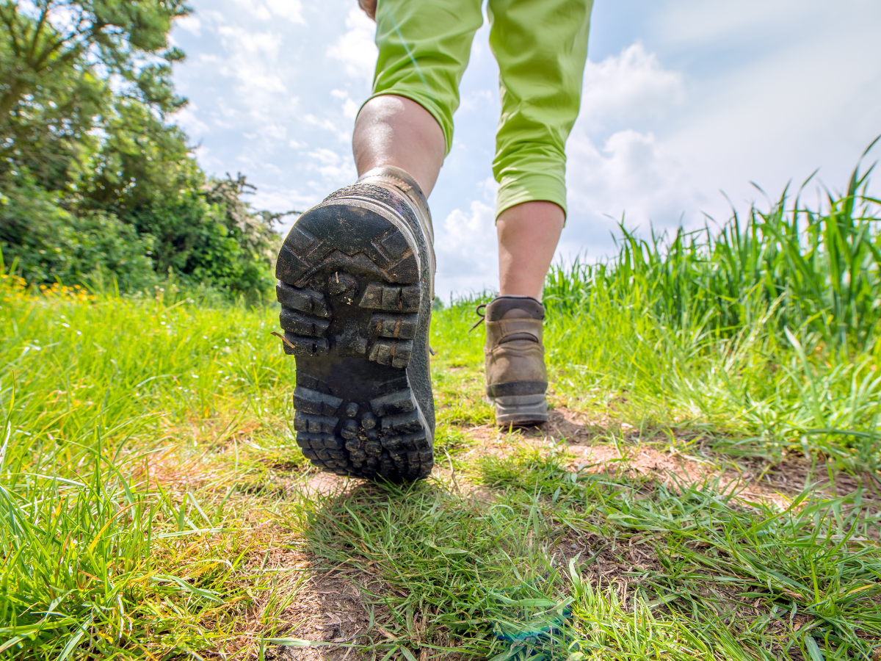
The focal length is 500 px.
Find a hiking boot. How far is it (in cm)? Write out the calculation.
Pixel: (363, 329)
Opposite edges: (360, 178), (365, 477)
Apparent size = √((365 − 360)² + (477 − 178)²) = 299 px
Real size ≈ 25.5 cm
Depth = focal length × real size / apparent size = 500 × 25.5 / 299 = 42.6 cm
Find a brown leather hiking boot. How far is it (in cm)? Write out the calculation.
Pixel: (516, 360)
Opposite edges: (512, 296), (520, 426)
Apparent size = √((520 − 512)² + (426 − 296)²) = 130 px
Real size ≈ 18.4 cm
Depth = focal length × real size / apparent size = 500 × 18.4 / 130 = 70.8 cm
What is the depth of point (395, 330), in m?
0.41
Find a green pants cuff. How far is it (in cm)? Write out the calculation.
Pixel: (531, 191)
Opposite edges: (497, 195), (564, 186)
Apparent size = √((564 − 497)² + (195 − 186)²) = 68 px
Real size ≈ 9.7 cm
Depth = focal length × real size / apparent size = 500 × 9.7 / 68 = 71.3 cm
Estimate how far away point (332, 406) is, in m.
0.44
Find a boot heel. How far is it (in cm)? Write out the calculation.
Pixel: (520, 410)
Opposite edges: (496, 410), (547, 409)
Apparent size = √((547 − 496)² + (410 − 409)²) = 51 px
Real size ≈ 7.0 cm
Depth = focal length × real size / apparent size = 500 × 7.0 / 51 = 68.6 cm
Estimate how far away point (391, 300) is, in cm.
40.8
